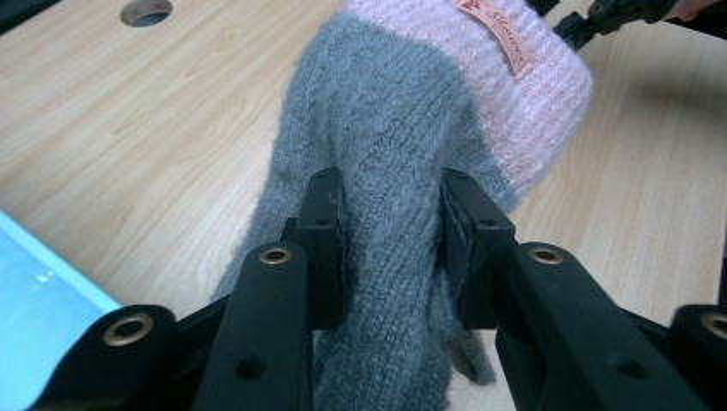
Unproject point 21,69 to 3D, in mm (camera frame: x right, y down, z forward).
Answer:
(-305, -122, 329)

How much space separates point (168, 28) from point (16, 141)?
0.531ft

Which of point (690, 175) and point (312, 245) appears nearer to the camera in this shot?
point (312, 245)

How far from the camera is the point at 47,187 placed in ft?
0.874

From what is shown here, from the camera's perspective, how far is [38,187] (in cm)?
26.7

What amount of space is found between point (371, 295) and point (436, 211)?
0.078 feet

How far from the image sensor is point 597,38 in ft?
1.153

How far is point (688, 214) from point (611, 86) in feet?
0.417

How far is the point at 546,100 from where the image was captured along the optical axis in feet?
0.326

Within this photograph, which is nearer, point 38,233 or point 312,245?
point 312,245

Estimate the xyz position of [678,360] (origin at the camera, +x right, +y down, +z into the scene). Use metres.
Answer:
(0.051, 0.025, 0.060)

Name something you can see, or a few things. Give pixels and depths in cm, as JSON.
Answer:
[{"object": "knitted glove", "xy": [403, 144], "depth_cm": 8.3}]

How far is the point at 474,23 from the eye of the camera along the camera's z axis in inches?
3.95

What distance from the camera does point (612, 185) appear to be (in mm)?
265

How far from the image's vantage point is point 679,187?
0.265 metres

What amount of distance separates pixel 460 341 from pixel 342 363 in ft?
0.094

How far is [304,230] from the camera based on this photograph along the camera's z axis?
7.0 centimetres

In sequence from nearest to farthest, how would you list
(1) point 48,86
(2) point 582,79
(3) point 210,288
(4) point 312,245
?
(4) point 312,245, (2) point 582,79, (3) point 210,288, (1) point 48,86
